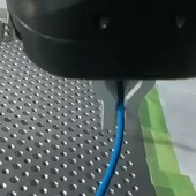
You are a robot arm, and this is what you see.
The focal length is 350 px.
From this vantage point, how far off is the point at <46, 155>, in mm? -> Roughly 393 millimeters
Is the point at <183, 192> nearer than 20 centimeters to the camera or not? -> No
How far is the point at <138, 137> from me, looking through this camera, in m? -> Roughly 0.467 meters
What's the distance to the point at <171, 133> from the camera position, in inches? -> Roughly 19.6 inches
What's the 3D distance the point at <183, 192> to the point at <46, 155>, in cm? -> Roughly 16.1 centimeters
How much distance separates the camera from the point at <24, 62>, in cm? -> Roughly 57.0 centimeters
